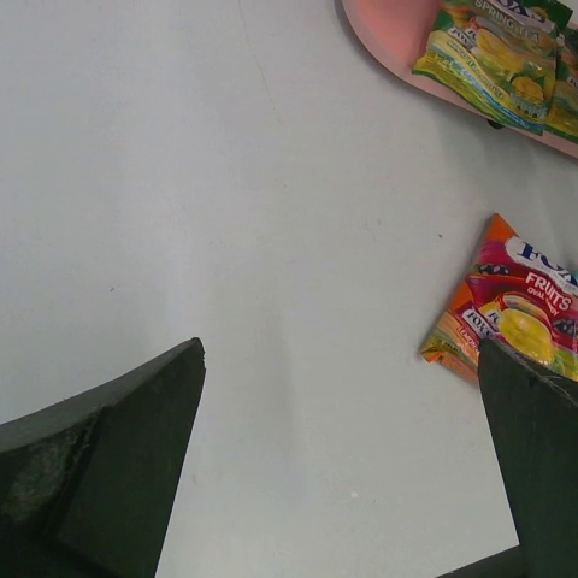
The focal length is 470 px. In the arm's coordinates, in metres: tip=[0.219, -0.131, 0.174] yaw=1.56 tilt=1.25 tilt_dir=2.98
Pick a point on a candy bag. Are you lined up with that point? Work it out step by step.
Candy bag: pixel (518, 298)
Going straight down, the gripper lands at: (238, 403)
Offset right in the picture ≈ 0.208 m
Offset up in the picture ≈ 0.084 m
Picture right, in the arm's axes = (cos(yaw), sin(yaw)) = (cos(1.56), sin(1.56)) = (0.011, 1.000)
Picture up, in the arm's axes = (-sin(yaw), cos(yaw)) = (-1.000, 0.011)
Move = offset right · picture right + offset up · picture up = 0.208 · (0.011, 1.000) + 0.084 · (-1.000, 0.011) = (-0.082, 0.209) m
Goal = tip + move = (0.219, -0.131) + (-0.082, 0.209) = (0.137, 0.078) m
Distance to move = √((-0.082)² + 0.209²) = 0.225 m
Lined up (within 0.02 m)? 0.225 ≥ 0.02, so no
